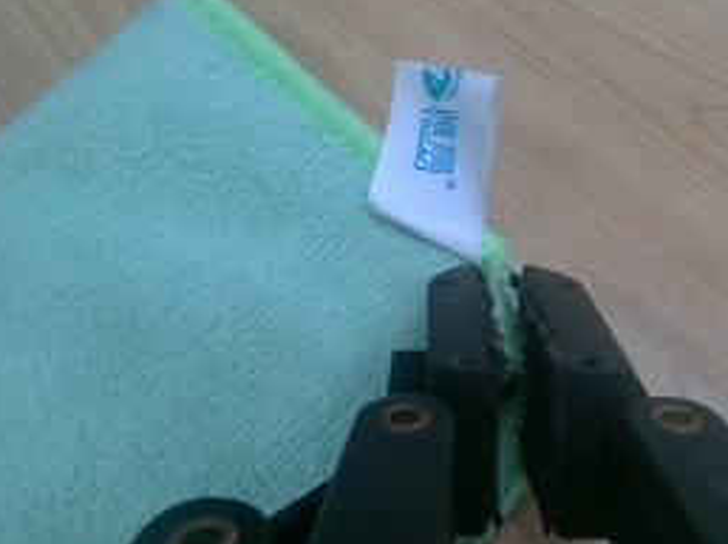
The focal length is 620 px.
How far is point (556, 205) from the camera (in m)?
0.124
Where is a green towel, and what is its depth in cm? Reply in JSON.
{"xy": [137, 304], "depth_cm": 9.8}
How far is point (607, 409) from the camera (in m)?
0.073
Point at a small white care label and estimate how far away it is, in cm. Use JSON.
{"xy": [440, 131], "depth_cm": 11.0}
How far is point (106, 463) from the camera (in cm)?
9.0
